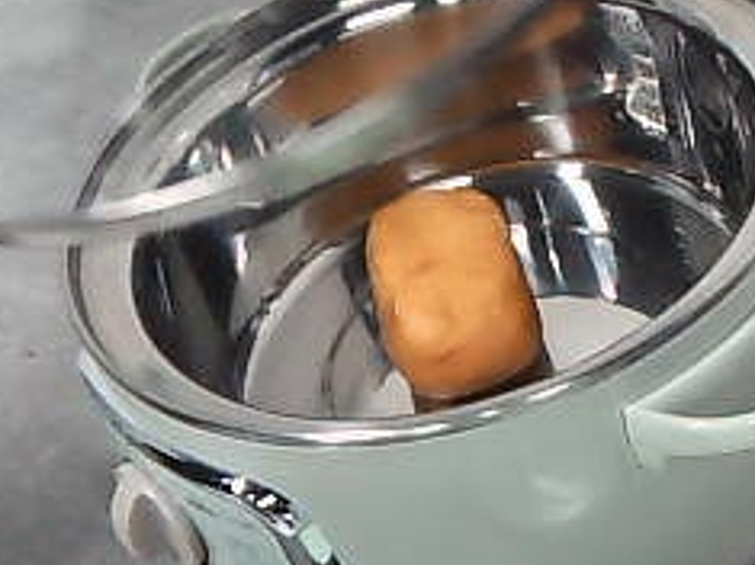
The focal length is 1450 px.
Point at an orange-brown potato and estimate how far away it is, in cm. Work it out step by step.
Position in the image: (457, 306)
Endpoints: (381, 316), (520, 266)
Size in the image = √((520 − 381)² + (316 − 266)²) = 148 px
Actual size ≈ 4.8 cm
Distance from the camera = focal length × actual size ÷ size in the image = 1450 × 4.8 ÷ 148 = 47.0 cm
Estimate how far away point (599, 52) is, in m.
0.502
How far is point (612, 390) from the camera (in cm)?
37.4
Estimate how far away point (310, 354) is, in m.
0.524
